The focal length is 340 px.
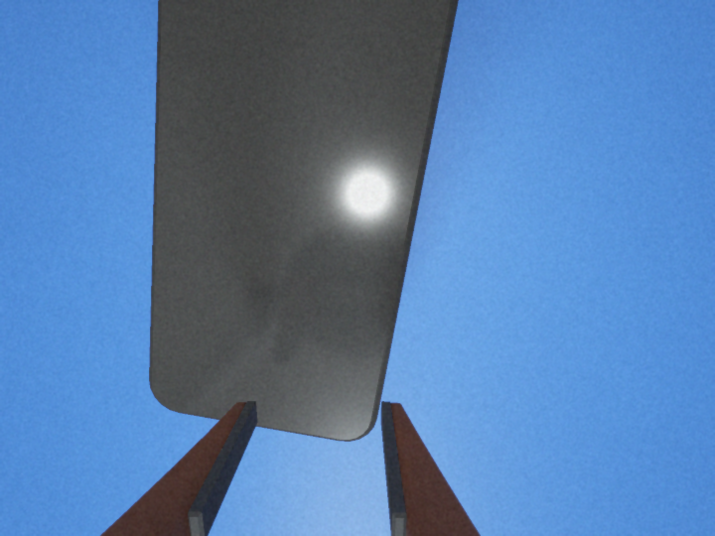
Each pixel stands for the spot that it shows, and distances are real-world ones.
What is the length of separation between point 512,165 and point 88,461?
166 millimetres

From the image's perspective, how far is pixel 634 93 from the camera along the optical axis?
0.085 meters

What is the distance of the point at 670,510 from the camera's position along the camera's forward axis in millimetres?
109

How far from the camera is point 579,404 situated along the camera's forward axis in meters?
0.103

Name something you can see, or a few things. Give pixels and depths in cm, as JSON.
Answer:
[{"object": "phone", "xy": [288, 201], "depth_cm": 8.7}]

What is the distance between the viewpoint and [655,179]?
89mm

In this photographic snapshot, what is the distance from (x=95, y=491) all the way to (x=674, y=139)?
0.209 m

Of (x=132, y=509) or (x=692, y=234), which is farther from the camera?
(x=692, y=234)

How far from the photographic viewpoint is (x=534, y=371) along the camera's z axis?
4.01 inches

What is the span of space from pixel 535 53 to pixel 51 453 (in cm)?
19.3

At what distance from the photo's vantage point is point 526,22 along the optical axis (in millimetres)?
83

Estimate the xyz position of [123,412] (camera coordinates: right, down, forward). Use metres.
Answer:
(-0.077, 0.048, 0.112)

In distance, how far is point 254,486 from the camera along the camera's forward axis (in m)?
0.116

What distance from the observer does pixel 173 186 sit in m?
0.087

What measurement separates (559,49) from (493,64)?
0.016m

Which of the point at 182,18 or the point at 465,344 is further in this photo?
the point at 465,344

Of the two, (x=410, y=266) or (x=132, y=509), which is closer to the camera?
(x=132, y=509)

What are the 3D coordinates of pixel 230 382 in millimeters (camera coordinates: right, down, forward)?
(-37, 33, 99)
